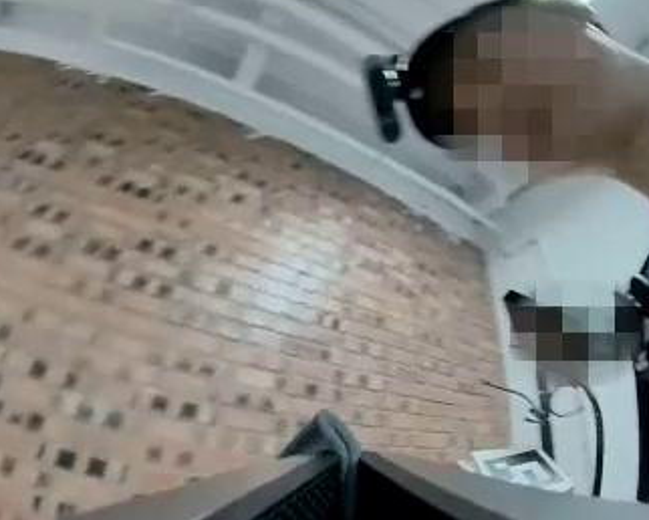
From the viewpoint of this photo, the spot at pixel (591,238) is 1.180 meters away.
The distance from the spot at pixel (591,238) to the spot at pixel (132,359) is 1.871 meters.
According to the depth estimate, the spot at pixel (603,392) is 0.895 meters from the camera.
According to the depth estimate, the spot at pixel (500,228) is 1.726 meters from the camera.
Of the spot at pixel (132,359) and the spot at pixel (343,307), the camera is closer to the spot at pixel (132,359).
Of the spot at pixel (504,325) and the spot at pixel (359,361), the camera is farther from the spot at pixel (504,325).
